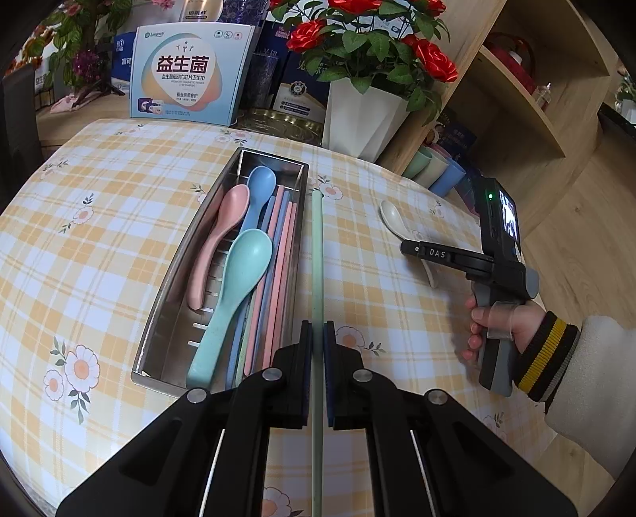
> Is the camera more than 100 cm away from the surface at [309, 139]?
No
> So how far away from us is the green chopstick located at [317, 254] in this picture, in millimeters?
~158 mm
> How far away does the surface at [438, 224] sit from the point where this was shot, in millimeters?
~434 mm
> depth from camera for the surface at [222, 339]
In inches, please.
~6.3 in
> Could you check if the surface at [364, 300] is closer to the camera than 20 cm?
No
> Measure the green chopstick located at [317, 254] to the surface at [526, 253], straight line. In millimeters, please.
~803 mm
